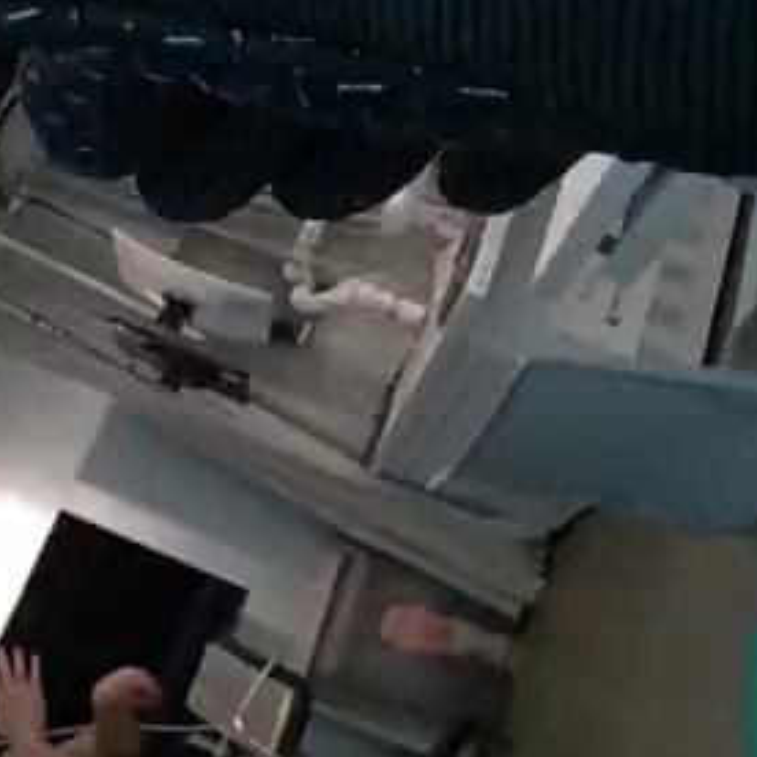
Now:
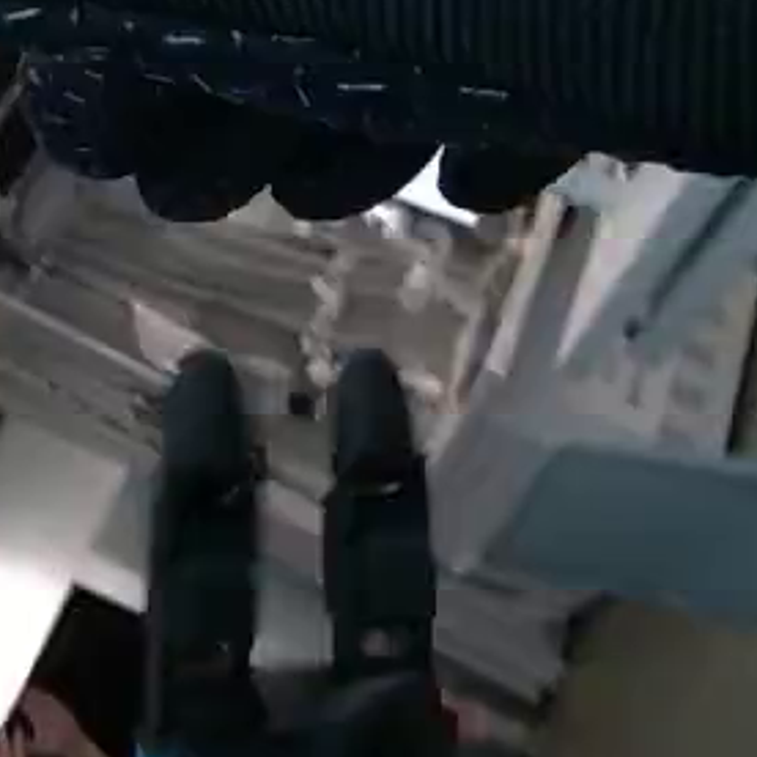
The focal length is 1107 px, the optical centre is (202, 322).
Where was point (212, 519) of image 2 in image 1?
moved
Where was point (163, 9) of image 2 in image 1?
on the gripper
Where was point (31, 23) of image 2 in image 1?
on the gripper
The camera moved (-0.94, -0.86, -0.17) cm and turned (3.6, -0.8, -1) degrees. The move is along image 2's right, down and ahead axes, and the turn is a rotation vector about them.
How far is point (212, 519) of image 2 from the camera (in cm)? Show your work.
In image 1: it moved, so can't triangulate
Depth ≈ 18.5 cm
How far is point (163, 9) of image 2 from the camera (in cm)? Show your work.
In image 1: it moves with the camera, so can't triangulate
Depth ≈ 7.7 cm
